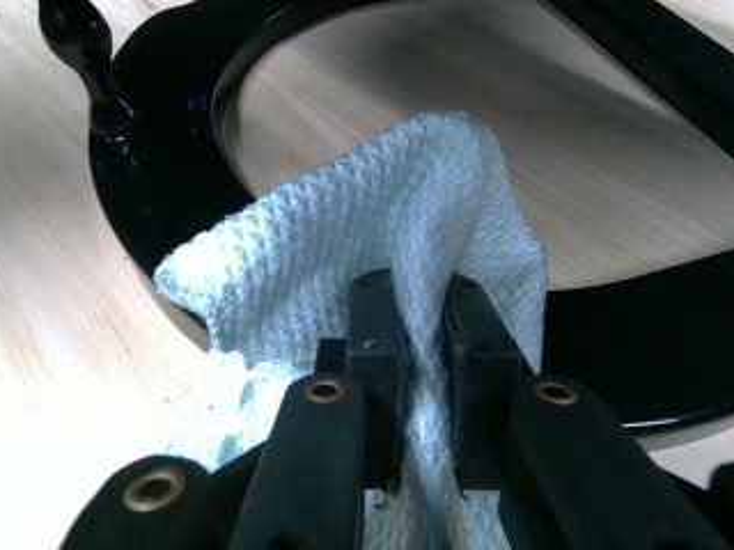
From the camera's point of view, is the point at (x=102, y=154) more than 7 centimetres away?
yes
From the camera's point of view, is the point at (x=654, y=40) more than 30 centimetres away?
no
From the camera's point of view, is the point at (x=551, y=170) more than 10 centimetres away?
yes
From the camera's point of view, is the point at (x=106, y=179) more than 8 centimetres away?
yes
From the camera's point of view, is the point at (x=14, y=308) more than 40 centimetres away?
no
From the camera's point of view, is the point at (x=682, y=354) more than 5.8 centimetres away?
yes
